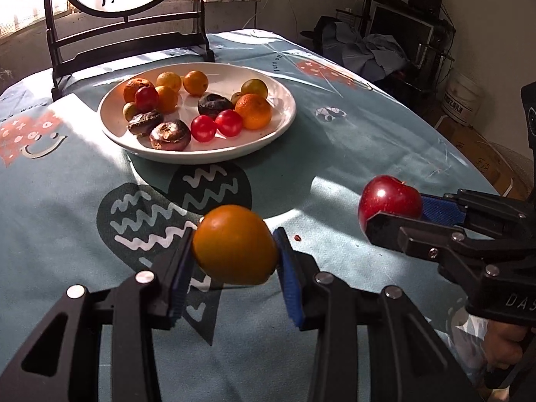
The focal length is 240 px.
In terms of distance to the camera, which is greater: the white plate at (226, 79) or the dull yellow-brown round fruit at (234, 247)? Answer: the white plate
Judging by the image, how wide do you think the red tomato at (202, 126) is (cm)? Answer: 2.9 centimetres
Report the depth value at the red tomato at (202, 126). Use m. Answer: 0.246 metres
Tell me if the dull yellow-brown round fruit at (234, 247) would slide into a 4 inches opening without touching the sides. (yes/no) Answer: yes
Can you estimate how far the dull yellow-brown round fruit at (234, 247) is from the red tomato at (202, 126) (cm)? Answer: 17.5 centimetres
